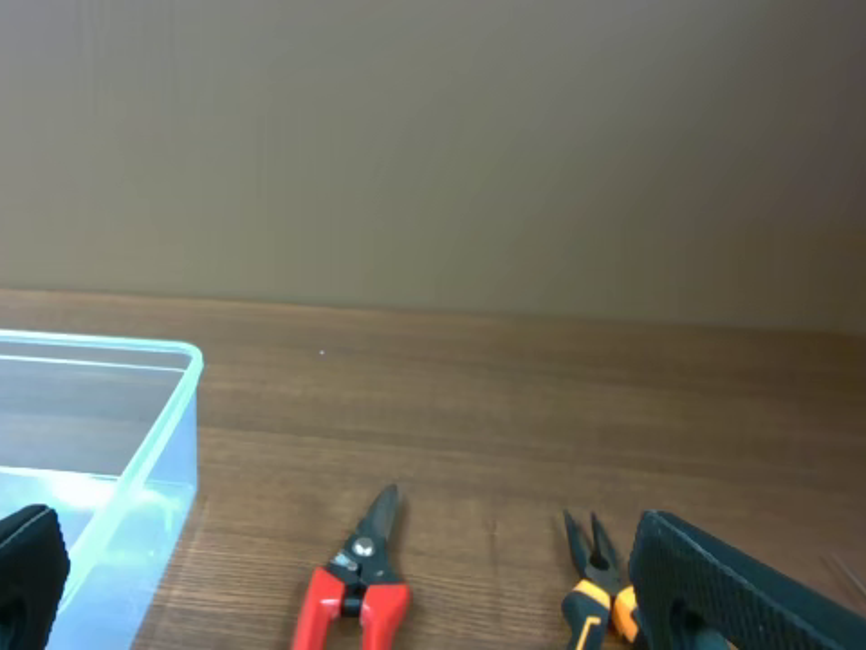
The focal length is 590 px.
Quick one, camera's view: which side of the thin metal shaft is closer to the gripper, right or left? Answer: left
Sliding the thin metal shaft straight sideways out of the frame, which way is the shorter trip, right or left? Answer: right
